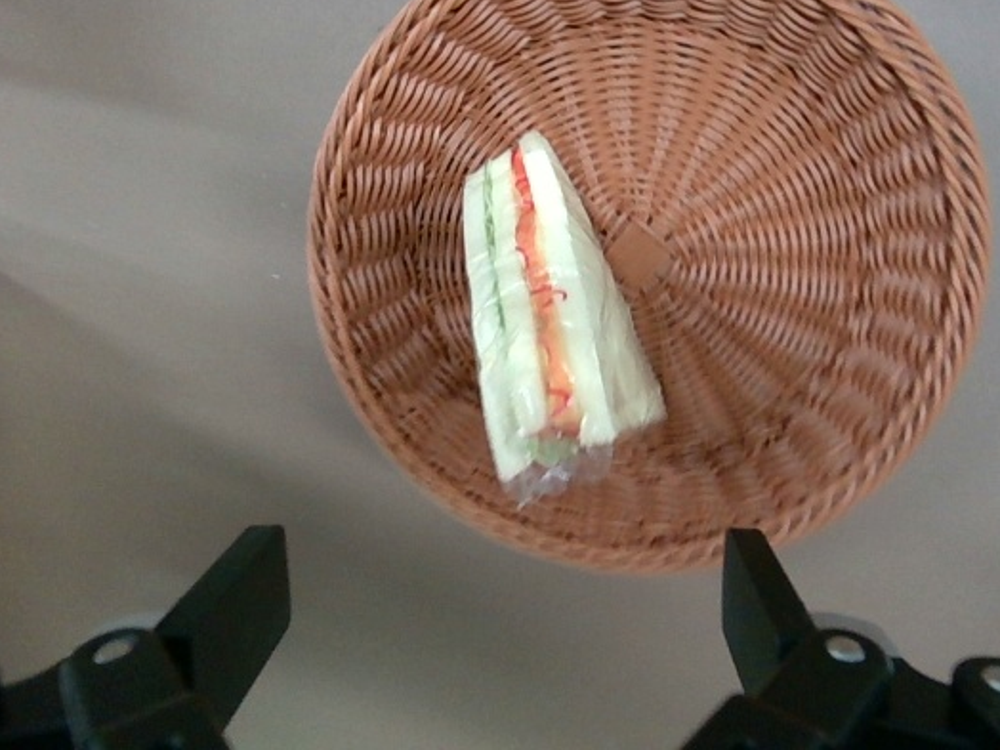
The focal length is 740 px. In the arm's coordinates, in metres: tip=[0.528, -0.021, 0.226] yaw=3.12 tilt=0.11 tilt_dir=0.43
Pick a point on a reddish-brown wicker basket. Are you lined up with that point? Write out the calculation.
Reddish-brown wicker basket: pixel (819, 102)
Where the gripper would land: (562, 377)
Offset right in the image ~ 0.110 m
Offset up in the image ~ 0.102 m
Image right, in the arm's axes = (cos(yaw), sin(yaw)) = (cos(3.12), sin(3.12)) = (-1.000, 0.022)
Image up, in the arm's axes = (-sin(yaw), cos(yaw)) = (-0.022, -1.000)
Move = offset right * image right + offset up * image up = 0.110 * (-1.000, 0.022) + 0.102 * (-0.022, -1.000) = (-0.112, -0.100) m
New position = tip + move = (0.528, -0.021) + (-0.112, -0.100) = (0.416, -0.121) m
Distance to move = sqrt((-0.112)**2 + (-0.100)**2) = 0.150 m
Lined up (within 0.02 m)? 0.150 >= 0.02, so no
